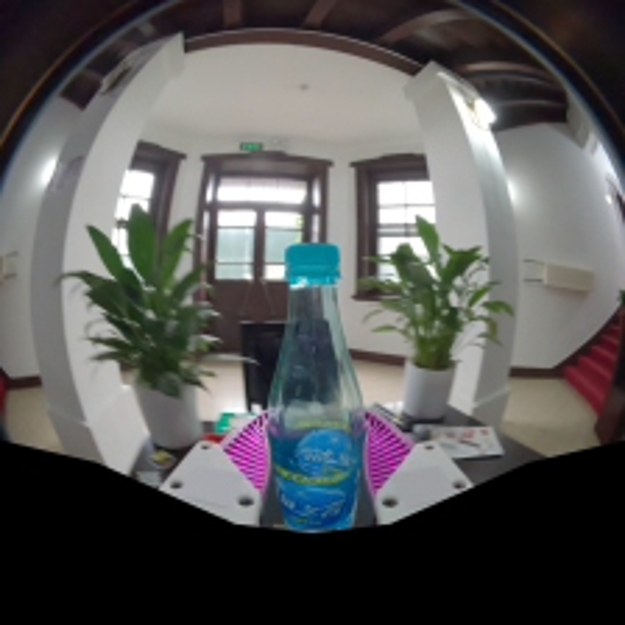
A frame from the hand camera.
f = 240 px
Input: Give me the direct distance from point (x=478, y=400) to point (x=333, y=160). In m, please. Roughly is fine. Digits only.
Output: 3.59
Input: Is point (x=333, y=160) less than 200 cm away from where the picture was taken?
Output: No
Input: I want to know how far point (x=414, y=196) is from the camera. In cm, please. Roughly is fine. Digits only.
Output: 297
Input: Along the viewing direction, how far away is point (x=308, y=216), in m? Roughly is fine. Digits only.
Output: 3.55
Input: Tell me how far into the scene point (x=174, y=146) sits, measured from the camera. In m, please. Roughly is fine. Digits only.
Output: 2.56
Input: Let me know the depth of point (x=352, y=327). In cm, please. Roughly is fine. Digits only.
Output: 358
